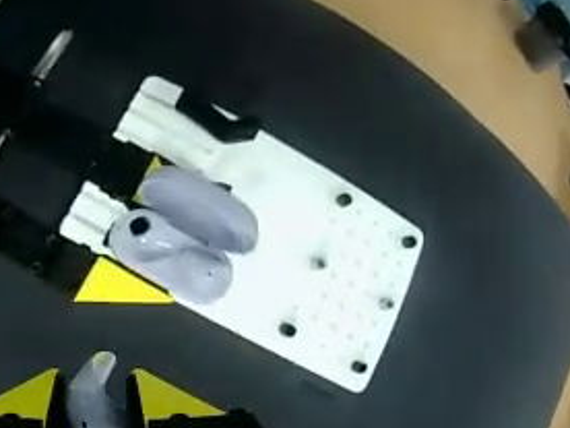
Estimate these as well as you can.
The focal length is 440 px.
Operator: Report the depth difference of the point at (395, 104) with respect to the point at (255, 379). (Unit: inches)
Robot: 3.8 inches
Operator: What's the distance from my viewpoint to the point at (259, 147), in inches?
Robot: 14.6 inches
Operator: So how far away from us is the point at (207, 94) in this picture, in inches?
Robot: 14.6 inches
Operator: Does the point at (186, 348) or the point at (314, 106) sit farther from the camera?
Robot: The point at (314, 106)
Operator: camera to the point at (65, 180) distance pls
(Unit: inches)
Robot: 12.4 inches
Operator: What is the true 3D distance from the point at (207, 94) to the point at (186, 348), in inches?
Robot: 8.5 inches
